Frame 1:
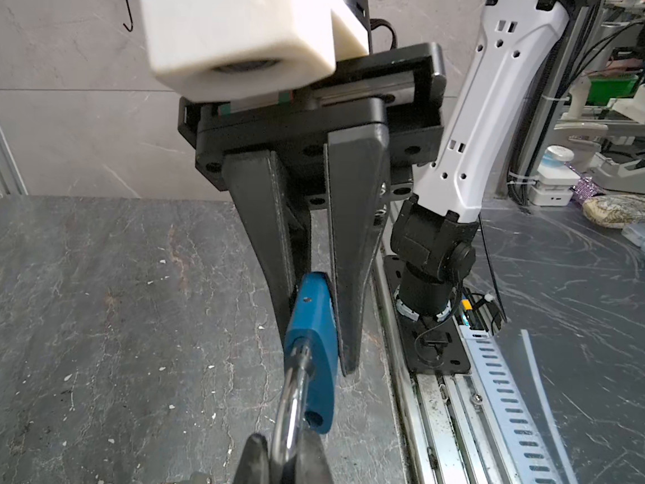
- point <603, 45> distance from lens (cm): 63.0
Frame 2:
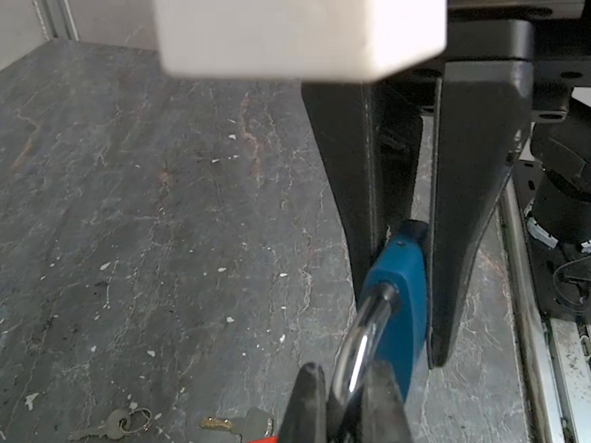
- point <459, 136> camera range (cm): 10.6
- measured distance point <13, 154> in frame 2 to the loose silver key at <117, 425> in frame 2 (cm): 35.7
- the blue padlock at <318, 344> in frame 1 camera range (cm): 11.7
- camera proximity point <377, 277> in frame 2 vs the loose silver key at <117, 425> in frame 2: point <377, 277> in frame 2
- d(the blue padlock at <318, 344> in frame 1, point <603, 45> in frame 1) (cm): 73.6
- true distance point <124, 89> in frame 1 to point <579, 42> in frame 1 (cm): 76.0
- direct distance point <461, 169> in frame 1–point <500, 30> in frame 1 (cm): 12.0
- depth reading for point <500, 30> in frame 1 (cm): 37.0
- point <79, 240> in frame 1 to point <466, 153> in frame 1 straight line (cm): 59.2
